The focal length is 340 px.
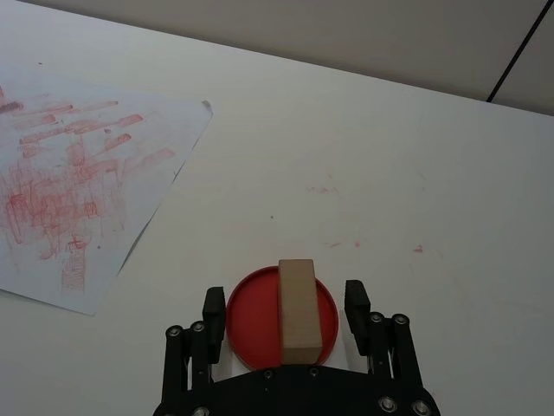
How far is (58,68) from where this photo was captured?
32.9cm

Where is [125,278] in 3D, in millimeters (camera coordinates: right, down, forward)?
(-98, 45, 217)

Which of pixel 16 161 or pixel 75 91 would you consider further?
pixel 75 91

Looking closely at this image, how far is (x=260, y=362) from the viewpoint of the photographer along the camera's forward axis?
0.18 metres

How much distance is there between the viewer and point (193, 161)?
0.28m

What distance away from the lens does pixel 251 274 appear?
0.21m

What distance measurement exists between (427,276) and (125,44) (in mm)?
367

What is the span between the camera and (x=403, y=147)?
0.30m

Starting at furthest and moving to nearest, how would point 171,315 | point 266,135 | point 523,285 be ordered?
point 266,135, point 523,285, point 171,315

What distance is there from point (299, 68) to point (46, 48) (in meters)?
0.26

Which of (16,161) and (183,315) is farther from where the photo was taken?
(16,161)

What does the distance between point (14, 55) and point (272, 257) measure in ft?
1.09

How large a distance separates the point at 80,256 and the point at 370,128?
253 mm

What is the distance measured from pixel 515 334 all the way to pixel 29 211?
0.34 metres

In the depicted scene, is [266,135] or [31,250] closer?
[31,250]

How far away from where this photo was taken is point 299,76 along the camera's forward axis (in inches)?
13.45

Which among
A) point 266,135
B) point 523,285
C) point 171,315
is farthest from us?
point 266,135

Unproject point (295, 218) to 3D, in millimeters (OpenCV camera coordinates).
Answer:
(13, 8, 254)

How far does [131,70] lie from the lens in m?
0.33

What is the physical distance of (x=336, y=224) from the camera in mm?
255

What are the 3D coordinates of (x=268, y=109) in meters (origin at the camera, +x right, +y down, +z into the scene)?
(-0.009, -0.091, 0.315)

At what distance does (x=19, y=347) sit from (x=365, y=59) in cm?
36.9

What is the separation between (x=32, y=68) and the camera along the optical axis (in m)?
0.33
